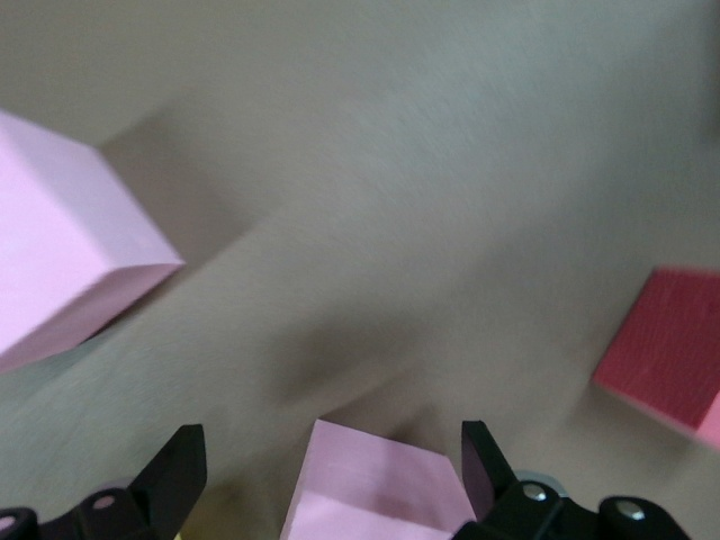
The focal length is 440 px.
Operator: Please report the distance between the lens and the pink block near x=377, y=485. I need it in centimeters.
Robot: Approximately 15.2 cm.
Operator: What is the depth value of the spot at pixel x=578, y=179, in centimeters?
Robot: It's roughly 19.3 cm from the lens.
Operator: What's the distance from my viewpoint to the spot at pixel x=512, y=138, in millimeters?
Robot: About 191 mm.
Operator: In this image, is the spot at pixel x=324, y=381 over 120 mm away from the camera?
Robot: Yes
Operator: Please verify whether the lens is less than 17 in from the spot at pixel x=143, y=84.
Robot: Yes
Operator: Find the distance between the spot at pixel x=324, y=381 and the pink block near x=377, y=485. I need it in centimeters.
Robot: It comes to 5.3 cm.
